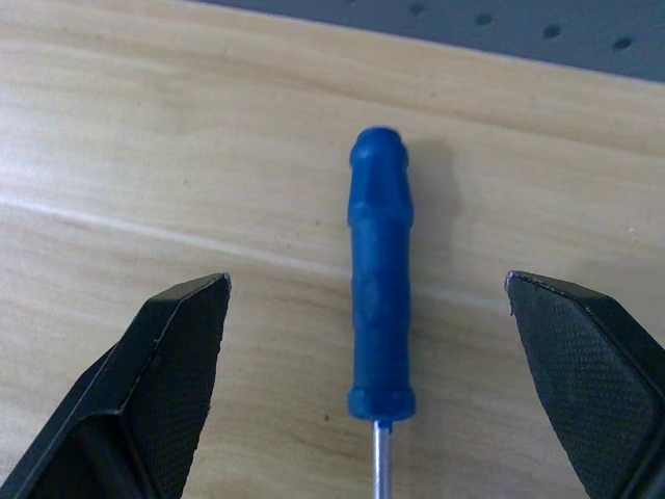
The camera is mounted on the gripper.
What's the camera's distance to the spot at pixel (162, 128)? About 0.157 m.
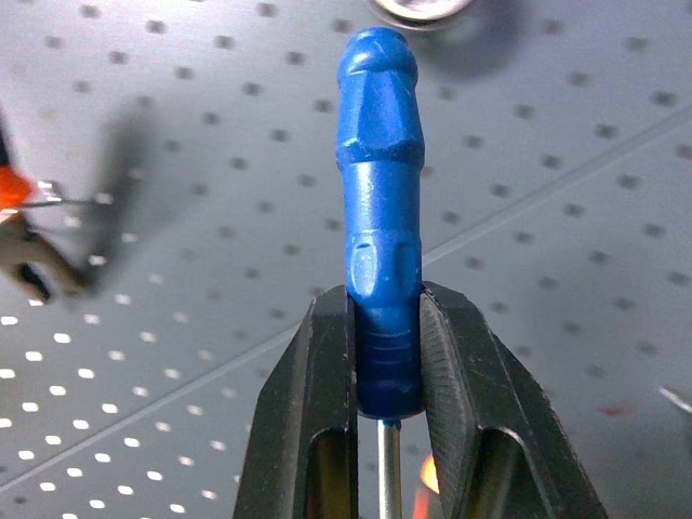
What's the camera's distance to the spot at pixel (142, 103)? About 0.214 m.
